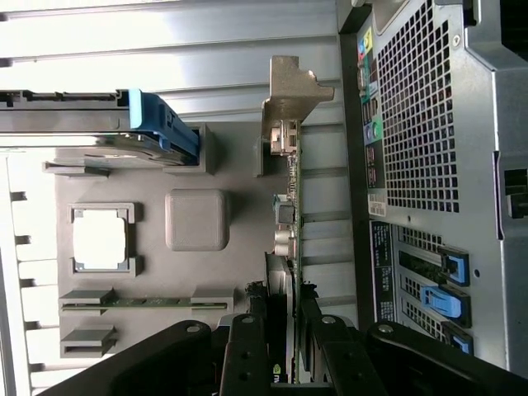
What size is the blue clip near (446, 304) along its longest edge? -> About 2.3 centimetres
